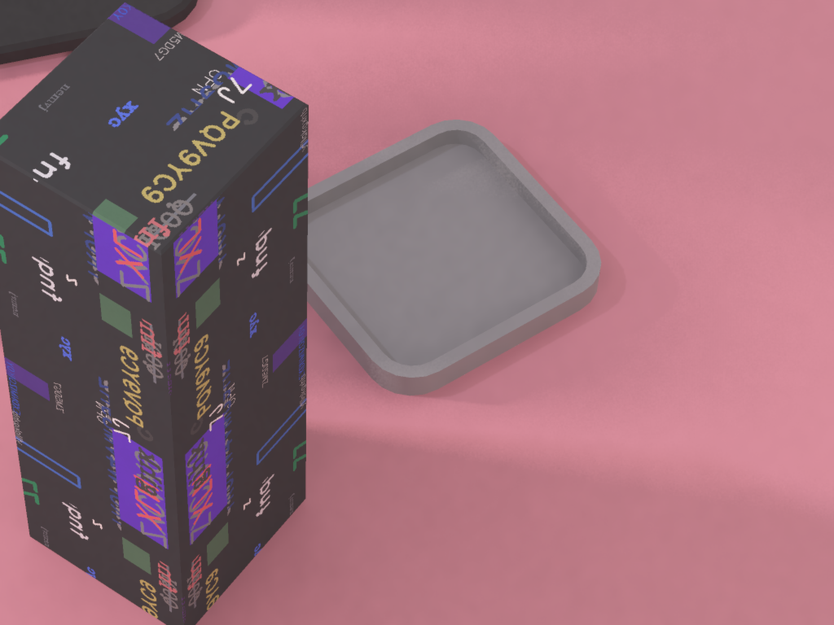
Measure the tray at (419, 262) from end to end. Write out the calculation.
Actual span ≈ 9.9 cm
Endpoints: (321, 317), (546, 192)
Span in the image = √((546 - 321)² + (317 - 192)²) = 257 px
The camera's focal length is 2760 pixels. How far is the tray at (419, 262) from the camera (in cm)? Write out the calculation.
Depth = focal length × actual span / span in the image = 2760 × 9.9 / 257 = 106.3 cm
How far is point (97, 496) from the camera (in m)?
0.882
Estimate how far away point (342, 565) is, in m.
0.935
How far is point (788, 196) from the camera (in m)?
1.040
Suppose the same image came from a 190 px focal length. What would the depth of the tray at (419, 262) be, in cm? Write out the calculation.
Depth = focal length × actual span / span in the image = 190 × 9.9 / 257 = 7.3 cm
